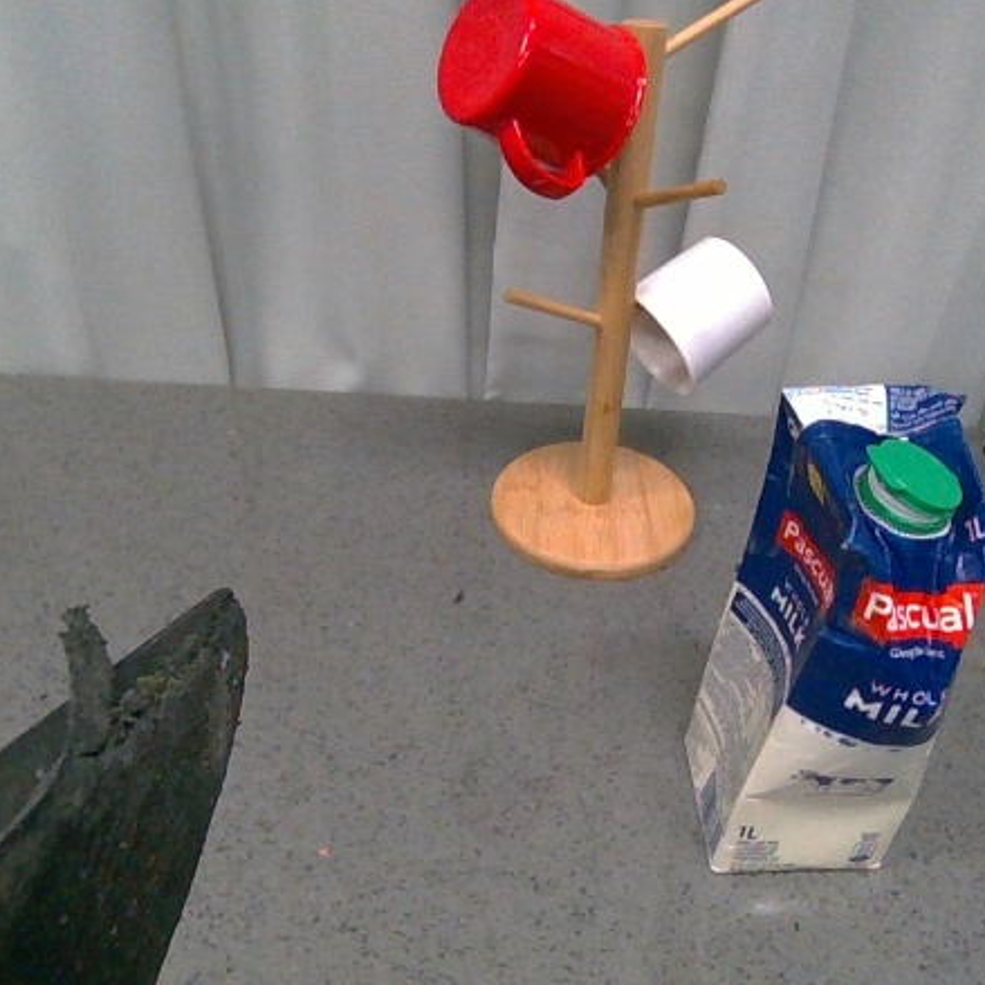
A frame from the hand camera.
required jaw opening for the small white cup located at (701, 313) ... 8.7 centimetres
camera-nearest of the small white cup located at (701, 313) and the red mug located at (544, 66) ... The red mug
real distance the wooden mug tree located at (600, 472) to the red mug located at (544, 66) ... 25.8 centimetres
